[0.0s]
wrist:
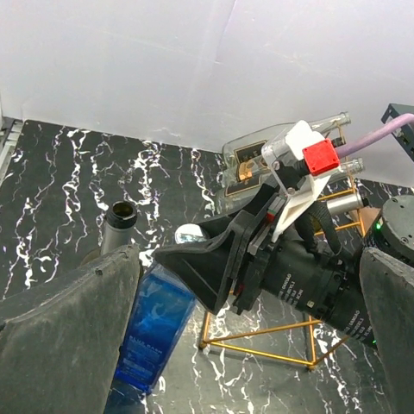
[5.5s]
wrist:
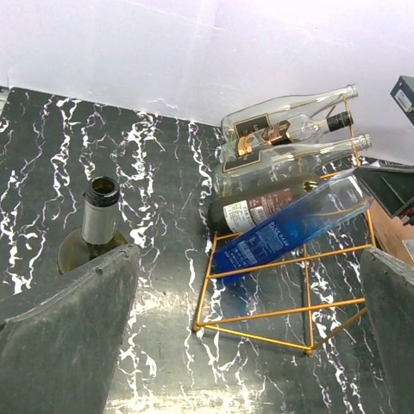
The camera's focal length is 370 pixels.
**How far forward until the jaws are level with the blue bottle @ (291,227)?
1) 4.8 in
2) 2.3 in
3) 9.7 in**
3

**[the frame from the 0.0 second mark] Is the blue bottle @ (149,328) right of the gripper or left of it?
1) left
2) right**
1

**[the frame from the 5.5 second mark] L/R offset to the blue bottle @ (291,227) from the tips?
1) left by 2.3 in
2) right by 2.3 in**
2

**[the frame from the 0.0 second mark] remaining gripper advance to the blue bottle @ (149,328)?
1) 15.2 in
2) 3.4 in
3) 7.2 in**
2

